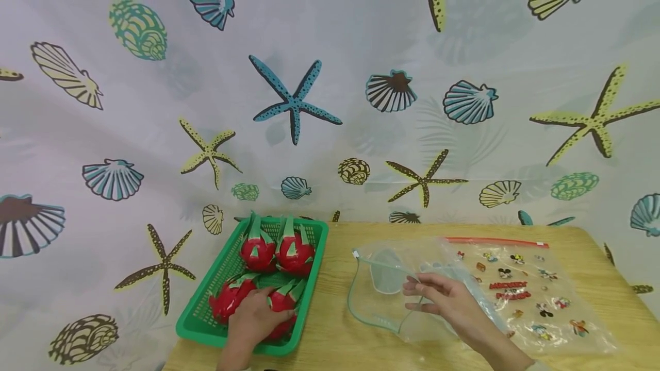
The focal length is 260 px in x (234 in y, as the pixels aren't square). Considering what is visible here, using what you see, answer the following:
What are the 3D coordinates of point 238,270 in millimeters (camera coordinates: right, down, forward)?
(-240, 251, 686)

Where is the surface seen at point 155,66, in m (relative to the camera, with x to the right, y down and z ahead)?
(-0.333, -0.252, 0.498)

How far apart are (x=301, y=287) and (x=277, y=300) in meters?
0.10

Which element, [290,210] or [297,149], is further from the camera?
[290,210]

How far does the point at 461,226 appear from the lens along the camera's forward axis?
75.4 centimetres

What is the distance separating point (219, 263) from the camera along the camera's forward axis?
633 millimetres

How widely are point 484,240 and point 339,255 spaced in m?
0.39

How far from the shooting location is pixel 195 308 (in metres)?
0.57

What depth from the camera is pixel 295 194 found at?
0.73 metres

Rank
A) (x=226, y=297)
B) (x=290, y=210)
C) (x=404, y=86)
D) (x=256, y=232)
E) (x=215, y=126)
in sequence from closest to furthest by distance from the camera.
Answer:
(x=404, y=86), (x=226, y=297), (x=215, y=126), (x=256, y=232), (x=290, y=210)

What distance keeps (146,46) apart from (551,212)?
3.295 ft

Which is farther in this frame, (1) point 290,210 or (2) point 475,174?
(1) point 290,210

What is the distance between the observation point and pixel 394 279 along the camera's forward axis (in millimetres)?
602

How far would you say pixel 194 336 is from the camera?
20.57 inches

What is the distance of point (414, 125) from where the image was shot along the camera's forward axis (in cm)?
54.3

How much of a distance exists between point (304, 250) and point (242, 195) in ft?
0.96

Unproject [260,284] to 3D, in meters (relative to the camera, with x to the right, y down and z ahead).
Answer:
(-0.180, 0.294, 0.686)

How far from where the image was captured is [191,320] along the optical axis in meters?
0.55

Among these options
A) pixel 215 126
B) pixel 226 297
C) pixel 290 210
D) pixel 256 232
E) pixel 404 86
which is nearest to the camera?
pixel 404 86

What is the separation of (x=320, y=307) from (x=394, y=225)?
1.094 ft

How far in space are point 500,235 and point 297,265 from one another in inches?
21.70

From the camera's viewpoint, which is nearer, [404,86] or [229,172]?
[404,86]

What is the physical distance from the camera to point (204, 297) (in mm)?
611
